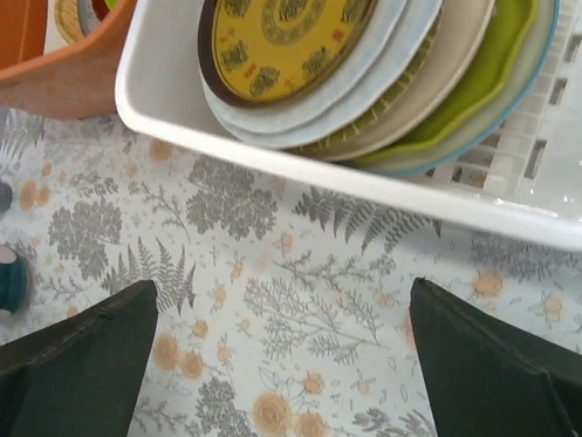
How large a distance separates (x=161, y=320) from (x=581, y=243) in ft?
1.423

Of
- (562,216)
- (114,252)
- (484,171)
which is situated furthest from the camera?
(114,252)

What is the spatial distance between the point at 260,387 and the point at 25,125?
0.570m

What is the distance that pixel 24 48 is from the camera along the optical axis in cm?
62.5

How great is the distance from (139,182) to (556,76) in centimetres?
44.3

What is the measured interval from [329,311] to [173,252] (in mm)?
202

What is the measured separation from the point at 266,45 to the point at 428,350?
0.252 metres

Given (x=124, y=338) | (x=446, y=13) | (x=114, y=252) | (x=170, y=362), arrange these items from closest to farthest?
(x=124, y=338)
(x=446, y=13)
(x=170, y=362)
(x=114, y=252)

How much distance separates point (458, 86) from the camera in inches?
11.72

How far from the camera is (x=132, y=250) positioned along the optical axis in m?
0.550

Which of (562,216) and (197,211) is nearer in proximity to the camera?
(562,216)

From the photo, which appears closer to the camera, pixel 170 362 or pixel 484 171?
pixel 484 171

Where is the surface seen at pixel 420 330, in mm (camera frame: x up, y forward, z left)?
(-34, 138, -39)

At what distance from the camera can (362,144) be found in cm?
30.9

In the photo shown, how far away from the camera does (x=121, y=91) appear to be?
0.333m

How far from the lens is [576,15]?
32.2 cm

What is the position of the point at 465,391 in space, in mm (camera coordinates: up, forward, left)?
(-39, 102, -39)

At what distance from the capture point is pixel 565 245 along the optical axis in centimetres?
18.0

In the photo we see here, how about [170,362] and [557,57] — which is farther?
[170,362]

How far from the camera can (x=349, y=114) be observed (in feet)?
0.868

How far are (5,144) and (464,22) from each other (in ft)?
2.400

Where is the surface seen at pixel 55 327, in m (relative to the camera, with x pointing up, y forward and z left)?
(-0.024, 0.100, 0.052)

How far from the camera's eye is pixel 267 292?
0.445 meters
